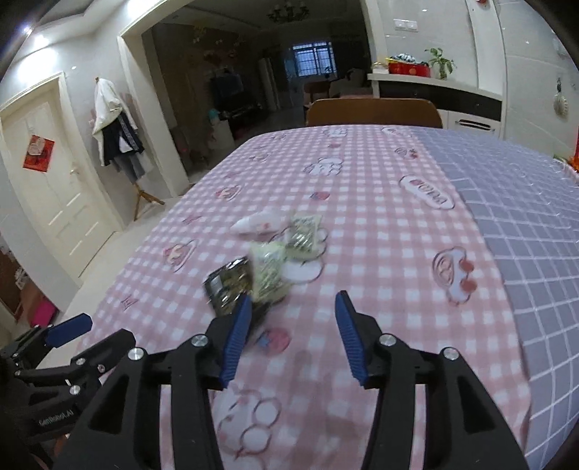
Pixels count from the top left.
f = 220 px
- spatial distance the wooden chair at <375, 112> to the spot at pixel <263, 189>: 0.50m.
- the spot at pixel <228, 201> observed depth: 0.34m.
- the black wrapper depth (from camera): 0.19m.
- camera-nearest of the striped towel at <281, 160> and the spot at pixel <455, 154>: No striped towel in this image.
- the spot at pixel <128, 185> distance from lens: 2.01m.
